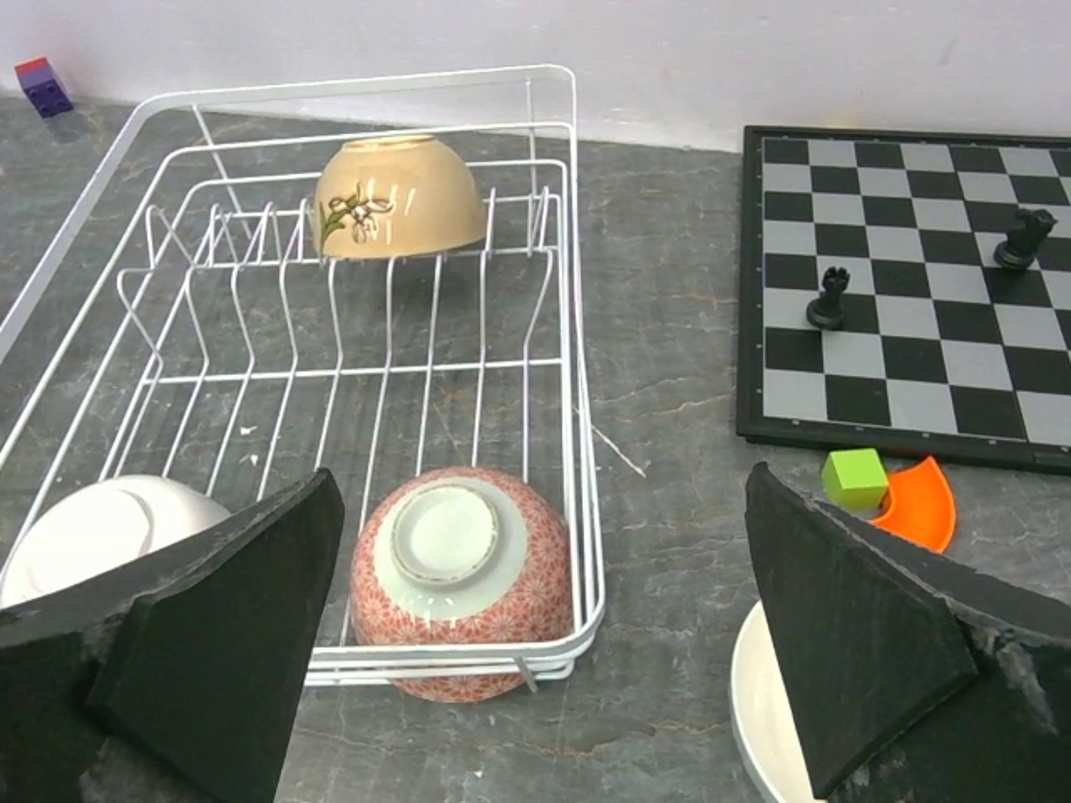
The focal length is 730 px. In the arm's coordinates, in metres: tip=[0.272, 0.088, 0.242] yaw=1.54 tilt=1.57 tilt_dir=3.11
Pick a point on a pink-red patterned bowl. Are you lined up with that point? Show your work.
Pink-red patterned bowl: pixel (461, 564)
Where the gripper would land if it went straight down: (582, 759)
Gap right in the image ~ -0.047 m
Gap up in the image ~ 0.061 m
Image right, in the arm's axes = (cos(yaw), sin(yaw)) = (cos(1.54), sin(1.54)) = (0.031, 1.000)
Image up, in the arm's axes = (-sin(yaw), cos(yaw)) = (-1.000, 0.031)
Move = gap right * image right + gap up * image up = -0.047 * (0.031, 1.000) + 0.061 * (-1.000, 0.031) = (-0.062, -0.045) m
Target = tip + move = (0.272, 0.088) + (-0.062, -0.045) = (0.210, 0.043) m
Distance to move = sqrt((-0.062)**2 + (-0.045)**2) = 0.077 m
Lined up (within 0.02 m)? 0.077 >= 0.02, so no
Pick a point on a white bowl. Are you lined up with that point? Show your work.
White bowl: pixel (131, 514)
Where the gripper would land if it went straight down: (582, 759)
Gap right in the image ~ -0.205 m
Gap up in the image ~ 0.091 m
Image right, in the arm's axes = (cos(yaw), sin(yaw)) = (cos(1.54), sin(1.54)) = (0.031, 1.000)
Image up, in the arm's axes = (-sin(yaw), cos(yaw)) = (-1.000, 0.031)
Move = gap right * image right + gap up * image up = -0.205 * (0.031, 1.000) + 0.091 * (-1.000, 0.031) = (-0.097, -0.202) m
Target = tip + move = (0.272, 0.088) + (-0.097, -0.202) = (0.175, -0.114) m
Distance to move = sqrt((-0.097)**2 + (-0.202)**2) = 0.224 m
Lined up (within 0.02 m)? 0.224 >= 0.02, so no
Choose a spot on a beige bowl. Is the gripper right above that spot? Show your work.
Beige bowl: pixel (397, 191)
Where the gripper would land if it went straight down: (582, 759)
Gap right in the image ~ -0.098 m
Gap up in the image ~ 0.289 m
Image right, in the arm's axes = (cos(yaw), sin(yaw)) = (cos(1.54), sin(1.54)) = (0.031, 1.000)
Image up, in the arm's axes = (-sin(yaw), cos(yaw)) = (-1.000, 0.031)
Move = gap right * image right + gap up * image up = -0.098 * (0.031, 1.000) + 0.289 * (-1.000, 0.031) = (-0.292, -0.089) m
Target = tip + move = (0.272, 0.088) + (-0.292, -0.089) = (-0.020, -0.001) m
Distance to move = sqrt((-0.292)**2 + (-0.089)**2) = 0.305 m
Lined up (within 0.02 m)? 0.305 >= 0.02, so no
